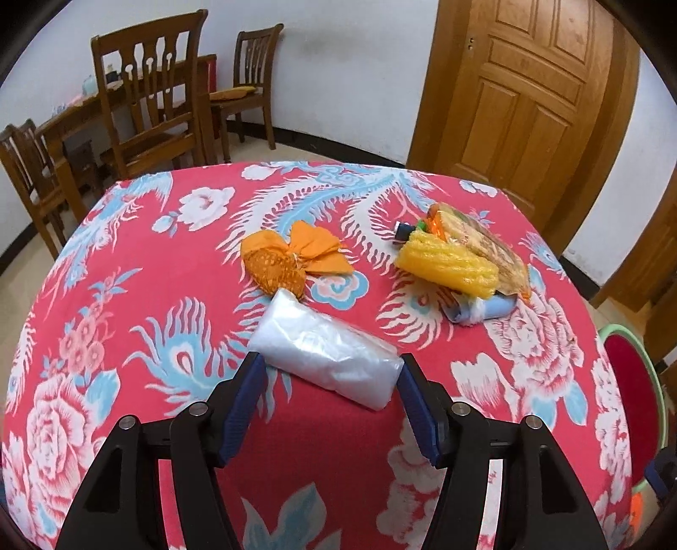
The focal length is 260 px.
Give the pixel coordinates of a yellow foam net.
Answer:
[449,262]

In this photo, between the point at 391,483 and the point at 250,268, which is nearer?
the point at 391,483

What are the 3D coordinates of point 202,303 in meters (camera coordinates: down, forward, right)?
(0.009, 0.152, -0.083)

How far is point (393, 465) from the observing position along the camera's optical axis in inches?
4.06

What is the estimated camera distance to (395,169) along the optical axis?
296 mm

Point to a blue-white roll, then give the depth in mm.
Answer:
(487, 311), 148 mm

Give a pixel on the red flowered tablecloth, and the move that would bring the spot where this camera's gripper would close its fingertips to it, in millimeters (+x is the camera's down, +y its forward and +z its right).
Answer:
(169,296), offset (-30, 22, -110)

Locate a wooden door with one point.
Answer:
[529, 106]

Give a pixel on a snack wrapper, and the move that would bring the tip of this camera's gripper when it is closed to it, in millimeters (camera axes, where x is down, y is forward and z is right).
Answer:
(491, 241), offset (-66, 15, 103)

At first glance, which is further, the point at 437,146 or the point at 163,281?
the point at 437,146

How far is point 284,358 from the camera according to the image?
119 mm

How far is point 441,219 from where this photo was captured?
14.0 cm

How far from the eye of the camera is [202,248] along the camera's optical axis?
0.18m

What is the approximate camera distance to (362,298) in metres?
0.17

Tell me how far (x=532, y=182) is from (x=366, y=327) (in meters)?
1.51

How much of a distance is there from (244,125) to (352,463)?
2188mm

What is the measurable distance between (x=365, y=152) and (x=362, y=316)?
1.47 meters

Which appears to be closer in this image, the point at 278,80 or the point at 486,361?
the point at 486,361

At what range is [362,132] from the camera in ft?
4.25

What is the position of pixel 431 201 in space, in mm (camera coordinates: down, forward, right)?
(-95, 255, 106)

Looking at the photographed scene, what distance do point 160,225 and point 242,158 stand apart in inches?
61.90

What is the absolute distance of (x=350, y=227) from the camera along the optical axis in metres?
0.21
